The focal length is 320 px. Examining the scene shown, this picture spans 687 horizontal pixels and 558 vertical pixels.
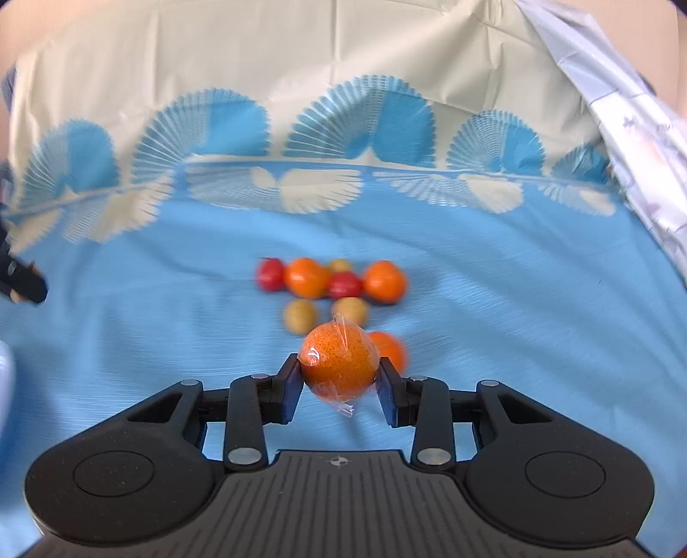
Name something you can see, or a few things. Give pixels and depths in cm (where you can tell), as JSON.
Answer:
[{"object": "white patterned cloth", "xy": [635, 142]}, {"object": "blue cloth", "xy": [515, 322], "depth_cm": 24.4}]

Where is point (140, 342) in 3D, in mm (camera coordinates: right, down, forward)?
(-166, 45, 226)

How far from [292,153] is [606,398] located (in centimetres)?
48.8

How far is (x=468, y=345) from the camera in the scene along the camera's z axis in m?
0.23

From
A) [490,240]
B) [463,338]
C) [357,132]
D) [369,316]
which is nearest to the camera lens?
[463,338]

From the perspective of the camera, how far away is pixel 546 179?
0.55 metres

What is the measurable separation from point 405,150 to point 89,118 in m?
0.58

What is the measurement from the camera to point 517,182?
1.677 ft

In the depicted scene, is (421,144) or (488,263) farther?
(421,144)

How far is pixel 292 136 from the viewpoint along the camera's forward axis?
43.4cm

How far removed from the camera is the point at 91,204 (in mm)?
432

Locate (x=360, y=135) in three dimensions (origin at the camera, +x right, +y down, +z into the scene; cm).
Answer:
(3.0, -23.9, 46.7)

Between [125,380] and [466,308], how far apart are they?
11.04 inches

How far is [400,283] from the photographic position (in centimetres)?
26.0

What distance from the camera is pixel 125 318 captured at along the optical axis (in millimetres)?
247

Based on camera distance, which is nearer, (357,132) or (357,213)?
(357,213)

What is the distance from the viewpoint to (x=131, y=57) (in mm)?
357

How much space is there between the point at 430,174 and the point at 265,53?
0.35m
